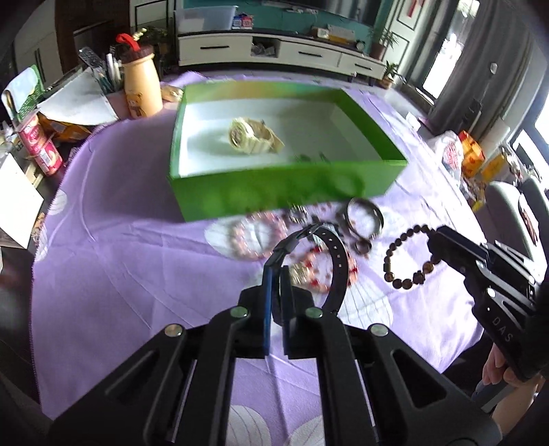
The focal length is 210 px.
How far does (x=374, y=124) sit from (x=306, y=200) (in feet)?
0.549

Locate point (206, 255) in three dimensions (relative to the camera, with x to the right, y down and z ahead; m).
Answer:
(-0.068, 0.038, 0.203)

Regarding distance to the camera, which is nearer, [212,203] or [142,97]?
[212,203]

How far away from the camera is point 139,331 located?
0.148 meters

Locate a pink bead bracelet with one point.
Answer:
[257, 237]

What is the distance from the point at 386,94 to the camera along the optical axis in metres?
1.867

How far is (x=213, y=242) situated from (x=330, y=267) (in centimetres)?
12.7

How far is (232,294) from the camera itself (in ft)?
0.614

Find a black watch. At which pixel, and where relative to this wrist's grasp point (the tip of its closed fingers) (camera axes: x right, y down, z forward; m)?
[338,260], offset (0.047, -0.003, 0.018)

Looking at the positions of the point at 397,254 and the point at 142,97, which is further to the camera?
the point at 142,97

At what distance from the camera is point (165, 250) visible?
196 millimetres

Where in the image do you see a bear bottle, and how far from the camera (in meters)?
(142, 85), 0.263 meters

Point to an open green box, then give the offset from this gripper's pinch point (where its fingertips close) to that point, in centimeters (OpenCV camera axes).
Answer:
(274,192), offset (0.0, -6.0, 8.2)

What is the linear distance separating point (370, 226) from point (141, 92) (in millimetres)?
432

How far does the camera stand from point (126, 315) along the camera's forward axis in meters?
0.152

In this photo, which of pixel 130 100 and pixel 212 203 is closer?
pixel 212 203

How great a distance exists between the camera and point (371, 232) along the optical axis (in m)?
0.250

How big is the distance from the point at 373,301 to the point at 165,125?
0.404m

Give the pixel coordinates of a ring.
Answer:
(408,257)

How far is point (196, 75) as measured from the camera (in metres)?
0.415

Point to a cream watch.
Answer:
[254, 137]

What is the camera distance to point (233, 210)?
222 mm

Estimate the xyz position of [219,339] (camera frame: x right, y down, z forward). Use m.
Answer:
(-0.019, 0.042, 0.062)
